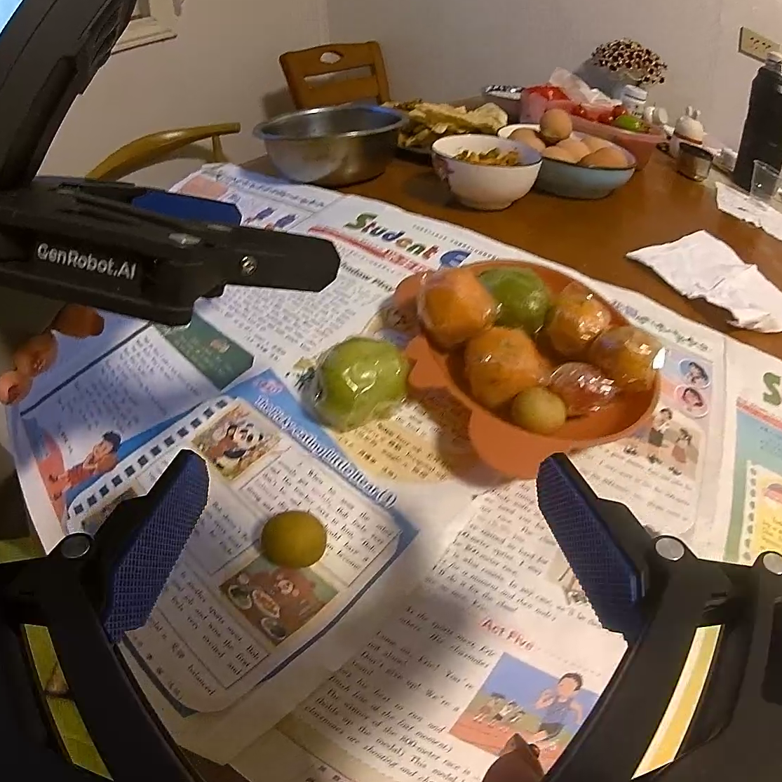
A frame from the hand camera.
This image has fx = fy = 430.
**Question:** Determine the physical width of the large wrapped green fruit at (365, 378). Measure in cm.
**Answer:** About 5.3 cm, judging by the image.

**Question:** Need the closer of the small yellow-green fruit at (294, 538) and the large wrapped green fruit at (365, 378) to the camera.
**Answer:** The small yellow-green fruit is closer to the camera.

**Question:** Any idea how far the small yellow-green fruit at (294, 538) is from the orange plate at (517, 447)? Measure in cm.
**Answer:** About 10.2 cm.

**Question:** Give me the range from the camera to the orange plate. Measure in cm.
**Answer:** I'd estimate 17.6 cm.

